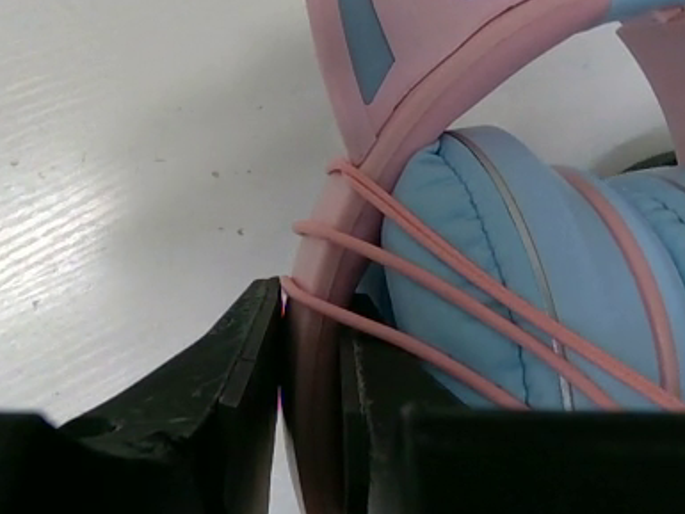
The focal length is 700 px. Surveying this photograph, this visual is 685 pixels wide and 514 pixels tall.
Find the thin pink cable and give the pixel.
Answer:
(499,317)

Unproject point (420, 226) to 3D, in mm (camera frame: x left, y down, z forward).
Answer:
(-13, -5, 116)

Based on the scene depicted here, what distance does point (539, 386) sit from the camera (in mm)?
108

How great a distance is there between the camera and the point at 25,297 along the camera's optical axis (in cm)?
27.6

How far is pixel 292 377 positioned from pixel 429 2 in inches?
2.85

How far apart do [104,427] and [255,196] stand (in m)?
0.228

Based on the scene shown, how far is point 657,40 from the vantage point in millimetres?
147

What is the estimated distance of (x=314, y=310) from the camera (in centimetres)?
12.2

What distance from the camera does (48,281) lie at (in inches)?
10.92

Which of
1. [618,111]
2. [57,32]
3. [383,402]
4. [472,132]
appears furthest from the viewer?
[618,111]

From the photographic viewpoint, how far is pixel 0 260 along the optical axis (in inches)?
10.70

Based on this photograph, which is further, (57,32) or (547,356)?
(57,32)

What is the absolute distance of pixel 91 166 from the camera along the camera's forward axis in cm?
27.8

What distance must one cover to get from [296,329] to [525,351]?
0.039 m

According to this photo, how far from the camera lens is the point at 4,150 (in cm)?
26.8

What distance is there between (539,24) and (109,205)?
20.4 cm

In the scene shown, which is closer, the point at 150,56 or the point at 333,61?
the point at 333,61

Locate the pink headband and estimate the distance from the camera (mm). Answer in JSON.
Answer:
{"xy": [312, 397], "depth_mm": 121}

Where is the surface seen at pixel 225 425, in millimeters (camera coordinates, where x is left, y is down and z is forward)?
(13, 19, 79)
